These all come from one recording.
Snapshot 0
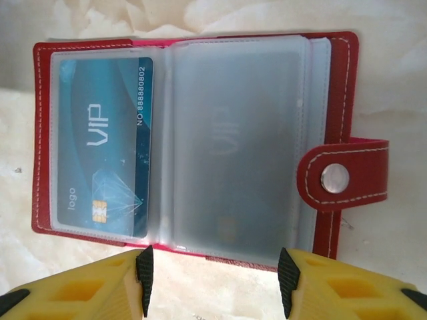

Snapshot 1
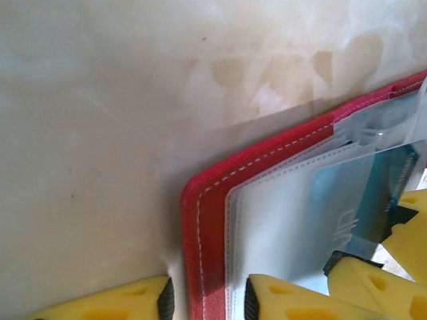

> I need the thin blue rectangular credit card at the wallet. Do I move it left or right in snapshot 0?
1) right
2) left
1
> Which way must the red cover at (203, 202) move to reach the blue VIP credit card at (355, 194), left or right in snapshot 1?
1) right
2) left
1
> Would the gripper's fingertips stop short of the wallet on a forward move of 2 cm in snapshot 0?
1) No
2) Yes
2
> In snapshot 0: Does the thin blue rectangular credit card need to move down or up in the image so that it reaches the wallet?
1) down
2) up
1
